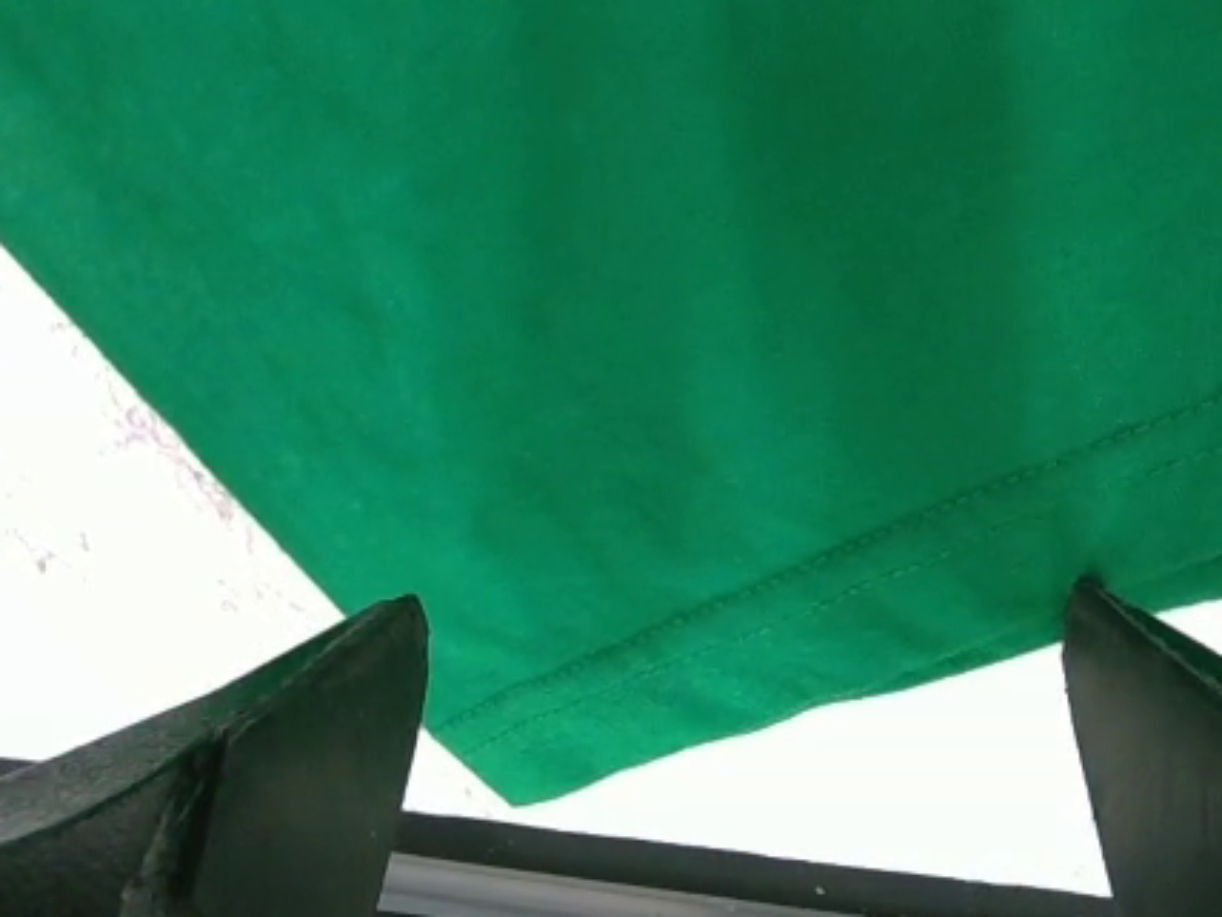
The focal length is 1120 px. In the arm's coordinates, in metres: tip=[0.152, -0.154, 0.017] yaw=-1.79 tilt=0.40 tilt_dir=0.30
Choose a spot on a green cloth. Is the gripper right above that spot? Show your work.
Green cloth: at (720, 247)
Spot straight below the gripper: (754, 586)
Gap right in the picture ≈ -0.003 m
Gap up in the picture ≈ 0.050 m
Picture right, in the arm's axes = (cos(yaw), sin(yaw)) = (cos(-1.79), sin(-1.79)) = (-0.217, -0.976)
Picture up, in the arm's axes = (-sin(yaw), cos(yaw)) = (0.976, -0.217)
Move = gap right × picture right + gap up × picture up = -0.003 × (-0.217, -0.976) + 0.050 × (0.976, -0.217) = (0.049, -0.008) m
Goal = tip + move = (0.152, -0.154) + (0.049, -0.008) = (0.201, -0.162) m
Distance to move = √(0.049² + (-0.008)²) = 0.050 m
Lined up (within 0.02 m)? 0.050 ≥ 0.02, so no
